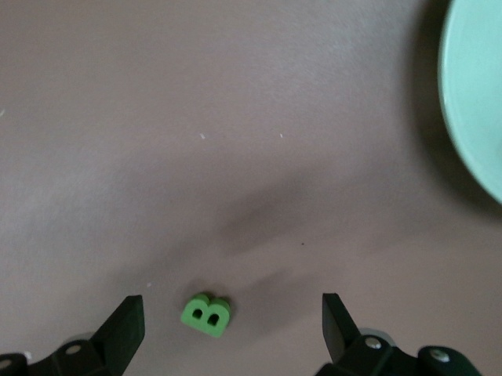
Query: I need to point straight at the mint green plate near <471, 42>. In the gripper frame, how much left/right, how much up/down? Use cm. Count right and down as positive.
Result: (13.7, -14.2)
